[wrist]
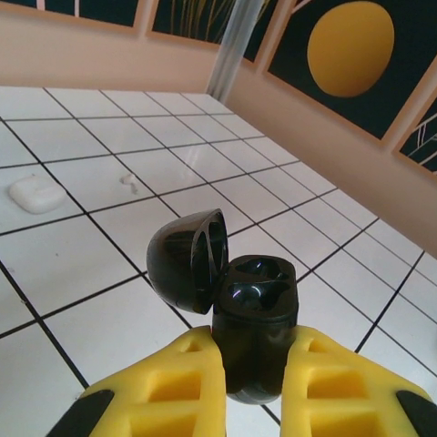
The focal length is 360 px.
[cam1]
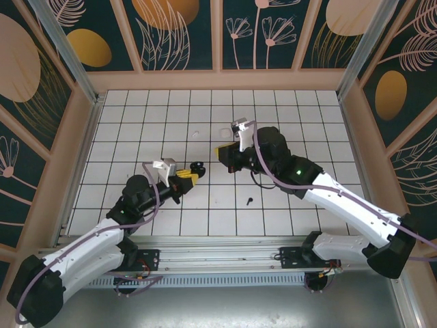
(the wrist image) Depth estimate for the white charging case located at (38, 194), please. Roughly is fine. 36cm.
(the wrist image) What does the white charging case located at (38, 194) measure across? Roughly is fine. 5cm.
